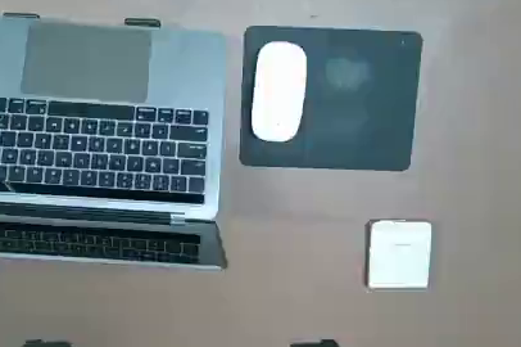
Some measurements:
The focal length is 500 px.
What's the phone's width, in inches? 3.1 inches.
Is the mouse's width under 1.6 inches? Nope.
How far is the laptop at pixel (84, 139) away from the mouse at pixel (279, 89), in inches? 8.8 inches.
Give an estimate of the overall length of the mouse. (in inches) 4.5 inches.
